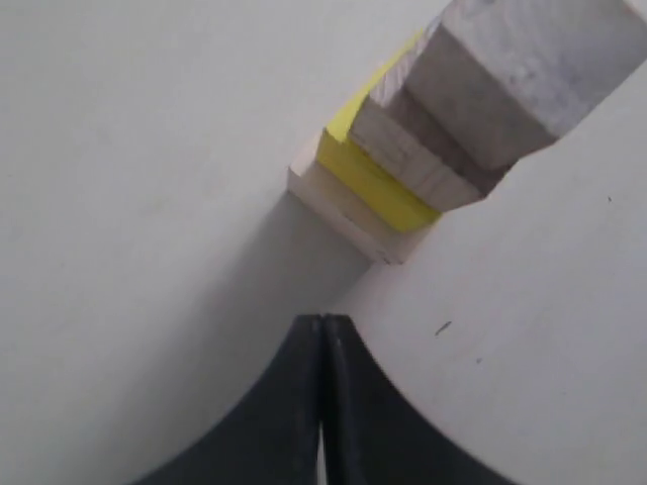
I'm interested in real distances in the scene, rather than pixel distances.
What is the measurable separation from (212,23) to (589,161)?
0.914ft

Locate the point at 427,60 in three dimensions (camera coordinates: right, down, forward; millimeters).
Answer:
(26, -40, 126)

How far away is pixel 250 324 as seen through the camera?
322 mm

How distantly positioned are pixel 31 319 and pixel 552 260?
1.119 ft

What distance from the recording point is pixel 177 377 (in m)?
0.31

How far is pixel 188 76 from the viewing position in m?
0.33

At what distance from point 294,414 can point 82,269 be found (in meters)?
0.28

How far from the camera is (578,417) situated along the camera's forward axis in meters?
0.34

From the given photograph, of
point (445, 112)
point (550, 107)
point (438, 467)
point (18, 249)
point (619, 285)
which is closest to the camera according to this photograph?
point (438, 467)

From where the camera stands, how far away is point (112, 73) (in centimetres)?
32.9

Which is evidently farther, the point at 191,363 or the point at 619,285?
the point at 619,285

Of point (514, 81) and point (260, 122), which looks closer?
point (514, 81)

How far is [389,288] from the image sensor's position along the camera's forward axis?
333 millimetres

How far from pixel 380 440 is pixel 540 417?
31.7 centimetres

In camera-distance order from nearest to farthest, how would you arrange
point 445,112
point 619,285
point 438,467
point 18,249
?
point 438,467, point 445,112, point 18,249, point 619,285

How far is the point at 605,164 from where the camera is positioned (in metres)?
0.35

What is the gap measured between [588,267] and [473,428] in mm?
136

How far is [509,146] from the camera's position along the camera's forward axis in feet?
0.42

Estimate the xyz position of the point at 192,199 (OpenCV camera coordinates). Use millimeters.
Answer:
(-84, -13, 326)

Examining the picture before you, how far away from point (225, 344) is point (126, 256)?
84mm

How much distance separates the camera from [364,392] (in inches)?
3.23

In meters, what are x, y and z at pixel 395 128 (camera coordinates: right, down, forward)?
(0.023, -0.028, 0.153)

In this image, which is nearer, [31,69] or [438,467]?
[438,467]
